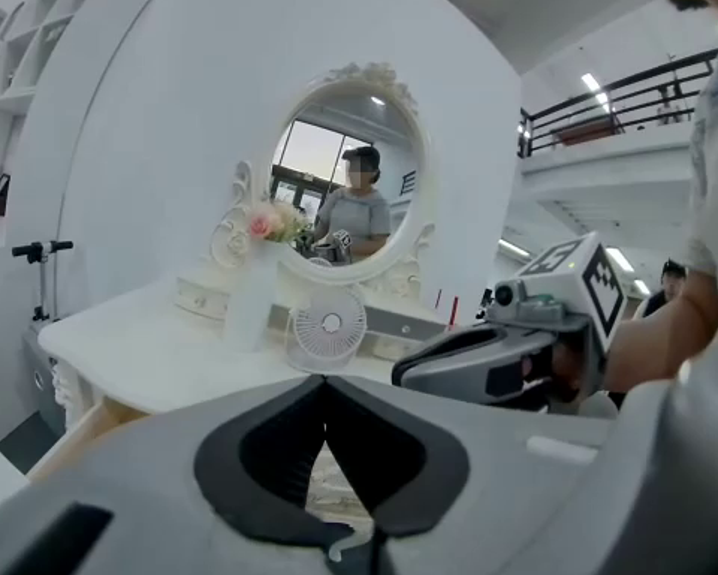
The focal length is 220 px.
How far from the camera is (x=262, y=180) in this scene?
21.42 inches

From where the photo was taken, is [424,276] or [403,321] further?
[424,276]

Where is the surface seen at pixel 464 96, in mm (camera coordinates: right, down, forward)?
(416, -684, 645)

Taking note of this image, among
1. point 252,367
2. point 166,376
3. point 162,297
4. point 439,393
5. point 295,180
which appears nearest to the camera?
point 439,393

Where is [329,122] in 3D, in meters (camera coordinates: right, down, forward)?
(-0.076, -0.506, 0.583)

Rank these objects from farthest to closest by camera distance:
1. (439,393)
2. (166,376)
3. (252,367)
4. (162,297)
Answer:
(162,297)
(252,367)
(166,376)
(439,393)

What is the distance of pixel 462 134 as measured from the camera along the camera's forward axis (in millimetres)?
677

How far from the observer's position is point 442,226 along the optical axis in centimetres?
73.0

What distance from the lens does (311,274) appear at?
638 millimetres

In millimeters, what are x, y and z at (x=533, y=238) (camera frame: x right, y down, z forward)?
(3503, -887, 3981)

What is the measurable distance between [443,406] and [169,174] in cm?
80.7

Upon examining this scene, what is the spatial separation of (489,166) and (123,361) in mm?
1165

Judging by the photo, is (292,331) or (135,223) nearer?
(292,331)

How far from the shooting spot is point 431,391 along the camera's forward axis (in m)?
0.13

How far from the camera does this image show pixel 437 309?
801 millimetres

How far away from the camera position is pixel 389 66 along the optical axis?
0.52 m

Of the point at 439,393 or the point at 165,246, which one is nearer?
the point at 439,393

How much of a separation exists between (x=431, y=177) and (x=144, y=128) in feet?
3.15

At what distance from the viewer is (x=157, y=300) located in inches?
17.73

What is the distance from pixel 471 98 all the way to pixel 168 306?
1.21 metres

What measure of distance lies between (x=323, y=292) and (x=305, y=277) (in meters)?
0.21

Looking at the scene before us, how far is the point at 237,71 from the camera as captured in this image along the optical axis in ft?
1.46

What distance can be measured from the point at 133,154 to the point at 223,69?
40.3 cm
